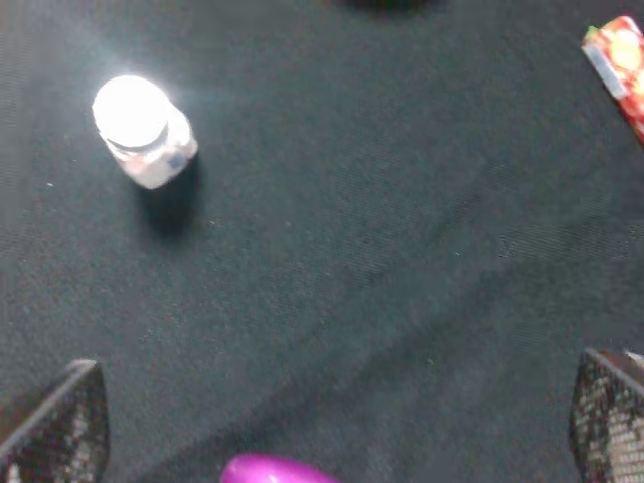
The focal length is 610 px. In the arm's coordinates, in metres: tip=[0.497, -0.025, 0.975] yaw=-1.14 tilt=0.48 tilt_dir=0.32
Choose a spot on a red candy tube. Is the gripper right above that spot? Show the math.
Red candy tube: at (619, 65)
Where the gripper would land: (292, 326)
Gap right in the picture ≈ 0.206 m
Gap up in the picture ≈ 0.162 m
Picture right, in the arm's axes = (cos(yaw), sin(yaw)) = (cos(-1.14), sin(-1.14)) = (0.418, -0.909)
Picture up, in the arm's axes = (-sin(yaw), cos(yaw)) = (0.909, 0.418)
Move = gap right × picture right + gap up × picture up = 0.206 × (0.418, -0.909) + 0.162 × (0.909, 0.418) = (0.233, -0.120) m
New position = tip + move = (0.497, -0.025) + (0.233, -0.120) = (0.730, -0.145) m
Length of the move = √(0.233² + (-0.120)²) = 0.262 m
Lined up (within 0.02 m)? 0.262 ≥ 0.02, so no
